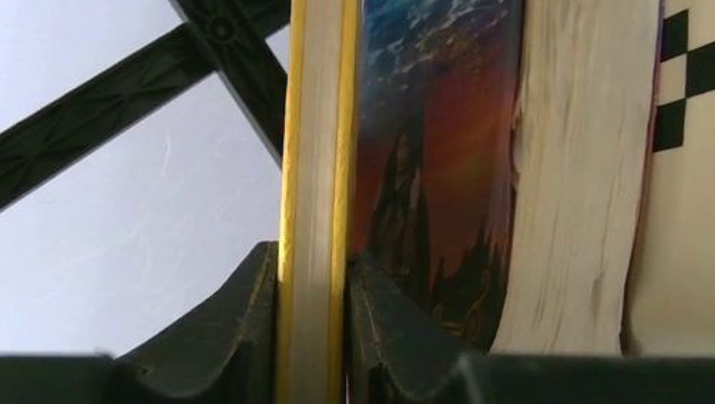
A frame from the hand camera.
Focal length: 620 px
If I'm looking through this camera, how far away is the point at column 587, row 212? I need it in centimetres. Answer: 14.7 cm
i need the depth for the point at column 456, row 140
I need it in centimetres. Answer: 18.1 cm
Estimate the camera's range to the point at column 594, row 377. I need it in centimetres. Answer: 3.5 cm
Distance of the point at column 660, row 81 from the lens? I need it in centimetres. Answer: 16.1 cm
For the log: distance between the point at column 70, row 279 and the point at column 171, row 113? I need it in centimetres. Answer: 21.4 cm
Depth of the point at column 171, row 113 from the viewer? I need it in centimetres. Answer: 68.2 cm
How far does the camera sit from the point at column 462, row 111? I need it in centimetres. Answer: 18.1 cm
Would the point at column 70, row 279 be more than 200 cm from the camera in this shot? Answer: no
